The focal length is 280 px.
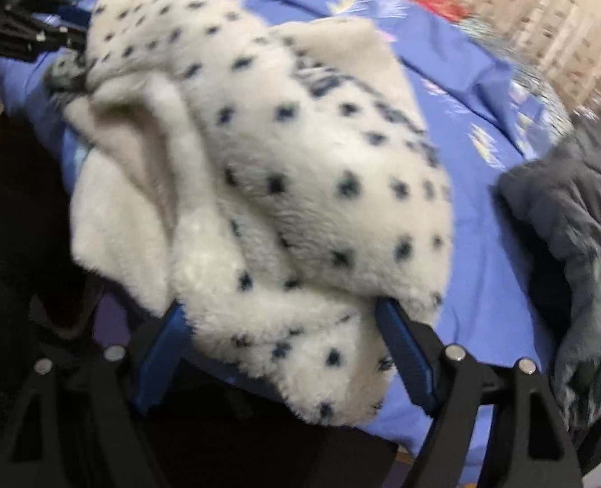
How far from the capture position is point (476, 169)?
13.69 inches

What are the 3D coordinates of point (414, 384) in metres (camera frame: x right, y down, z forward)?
(0.036, 0.044, 0.074)

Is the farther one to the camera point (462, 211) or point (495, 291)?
point (462, 211)

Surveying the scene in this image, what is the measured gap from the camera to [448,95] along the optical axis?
48.3 cm

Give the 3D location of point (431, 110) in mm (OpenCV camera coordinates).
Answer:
(228, -223, 399)

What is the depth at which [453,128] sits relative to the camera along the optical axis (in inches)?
15.54

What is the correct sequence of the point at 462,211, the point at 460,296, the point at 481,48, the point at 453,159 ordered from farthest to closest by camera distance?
the point at 481,48
the point at 453,159
the point at 462,211
the point at 460,296

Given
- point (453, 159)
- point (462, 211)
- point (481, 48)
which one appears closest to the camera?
point (462, 211)

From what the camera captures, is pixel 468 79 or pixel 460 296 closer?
pixel 460 296

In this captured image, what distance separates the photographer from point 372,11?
0.481 m

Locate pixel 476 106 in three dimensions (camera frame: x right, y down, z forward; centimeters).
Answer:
(41.0, -30.5, 48.6)

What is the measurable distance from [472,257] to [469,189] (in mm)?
113

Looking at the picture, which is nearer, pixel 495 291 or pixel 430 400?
pixel 430 400

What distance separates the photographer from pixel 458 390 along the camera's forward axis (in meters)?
0.059

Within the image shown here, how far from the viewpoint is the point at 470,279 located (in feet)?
0.758

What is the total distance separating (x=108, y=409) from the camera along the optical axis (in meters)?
0.048

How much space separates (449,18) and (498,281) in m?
0.747

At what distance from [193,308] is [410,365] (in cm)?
8.1

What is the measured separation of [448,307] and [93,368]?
0.770 ft

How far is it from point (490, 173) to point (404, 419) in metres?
0.391

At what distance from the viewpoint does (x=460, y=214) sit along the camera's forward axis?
274 mm

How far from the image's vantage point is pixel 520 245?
0.294 m

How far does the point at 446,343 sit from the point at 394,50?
591 mm
